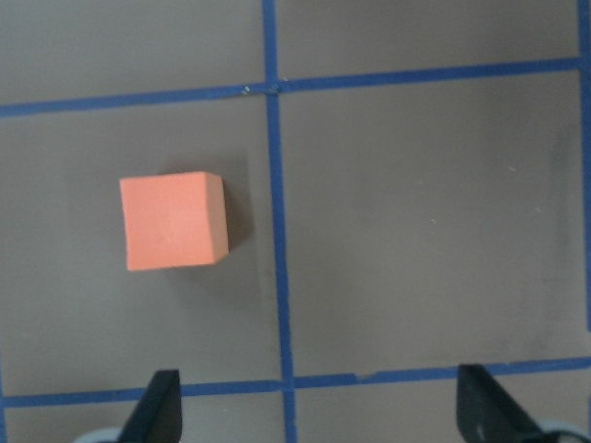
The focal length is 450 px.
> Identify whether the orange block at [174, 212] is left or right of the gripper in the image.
left
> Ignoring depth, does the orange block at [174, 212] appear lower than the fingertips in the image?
no
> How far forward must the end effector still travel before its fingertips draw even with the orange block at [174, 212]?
5.7 inches
